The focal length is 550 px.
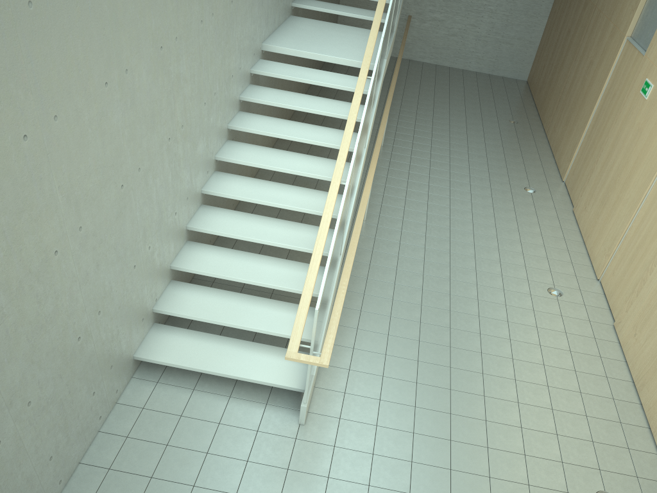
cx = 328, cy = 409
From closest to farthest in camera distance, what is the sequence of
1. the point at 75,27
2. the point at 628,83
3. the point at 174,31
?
the point at 75,27
the point at 174,31
the point at 628,83

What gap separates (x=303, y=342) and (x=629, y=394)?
326 centimetres

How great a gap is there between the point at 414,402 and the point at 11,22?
3.73 meters

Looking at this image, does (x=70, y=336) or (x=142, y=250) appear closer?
(x=70, y=336)

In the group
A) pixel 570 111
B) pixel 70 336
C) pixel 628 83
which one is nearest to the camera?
pixel 70 336

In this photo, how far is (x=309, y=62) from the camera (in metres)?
10.3

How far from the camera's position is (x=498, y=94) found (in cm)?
1204

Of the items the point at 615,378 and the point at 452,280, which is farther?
the point at 452,280

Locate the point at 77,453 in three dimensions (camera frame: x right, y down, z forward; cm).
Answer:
(-185, 32, 402)

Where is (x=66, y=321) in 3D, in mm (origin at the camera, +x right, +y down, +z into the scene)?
(-1683, -568, 3501)

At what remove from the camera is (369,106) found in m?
5.34

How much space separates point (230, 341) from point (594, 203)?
563 cm

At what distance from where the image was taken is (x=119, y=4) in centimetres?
338

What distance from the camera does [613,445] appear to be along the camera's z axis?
488cm

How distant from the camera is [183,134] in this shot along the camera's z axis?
4.82 metres

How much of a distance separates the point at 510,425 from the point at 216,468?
8.57 feet

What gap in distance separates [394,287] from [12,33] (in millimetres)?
4309

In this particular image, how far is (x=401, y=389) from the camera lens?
16.6 feet

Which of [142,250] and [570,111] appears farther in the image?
[570,111]

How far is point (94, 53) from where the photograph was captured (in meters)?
3.23

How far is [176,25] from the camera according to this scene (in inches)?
168

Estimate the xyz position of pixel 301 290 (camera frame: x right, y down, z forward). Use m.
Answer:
(-0.25, -1.12, 5.11)

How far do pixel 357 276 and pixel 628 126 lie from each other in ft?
13.3
